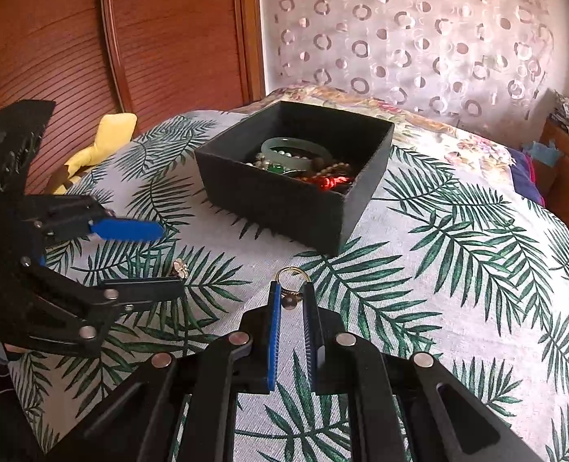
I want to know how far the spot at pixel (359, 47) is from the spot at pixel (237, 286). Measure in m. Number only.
2.06
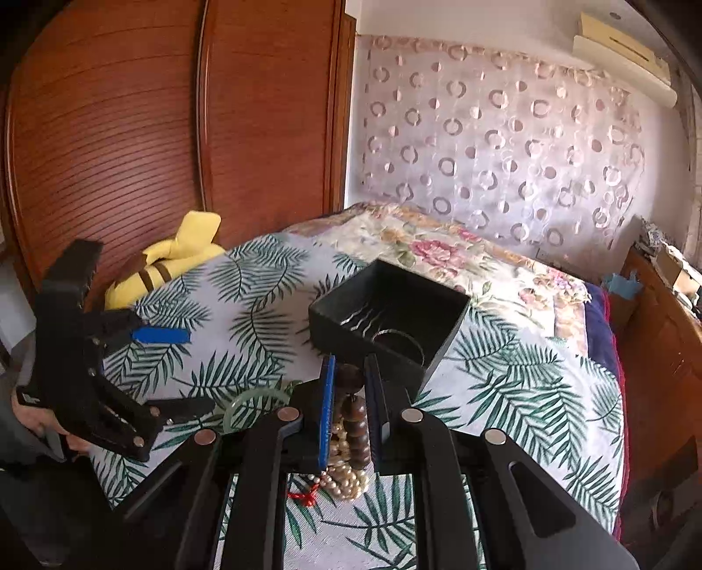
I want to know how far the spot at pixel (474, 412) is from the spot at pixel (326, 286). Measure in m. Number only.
0.26
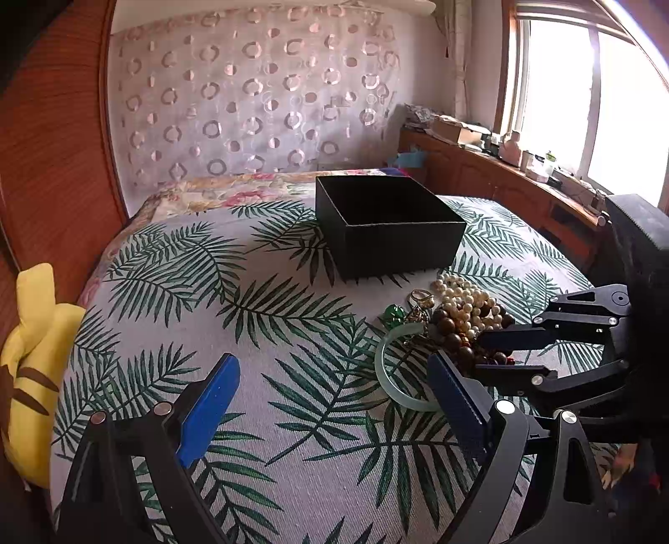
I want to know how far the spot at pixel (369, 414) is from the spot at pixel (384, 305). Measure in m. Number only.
0.10
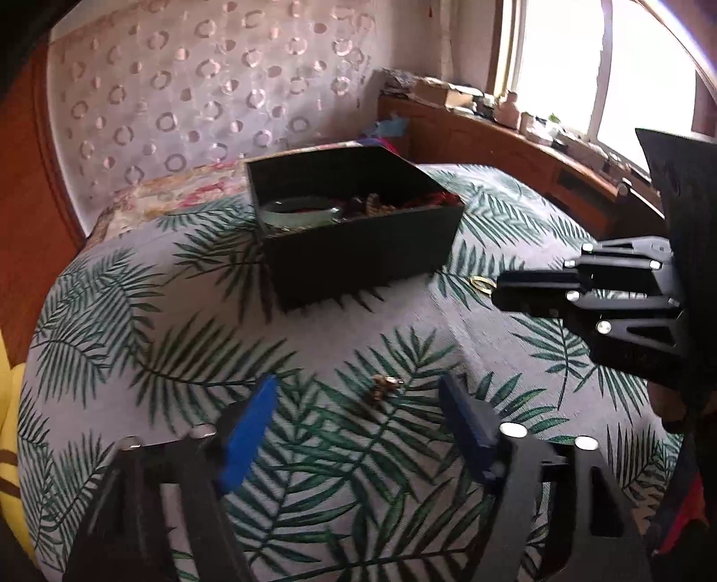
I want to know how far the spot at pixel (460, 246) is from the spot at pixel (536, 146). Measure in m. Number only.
1.25
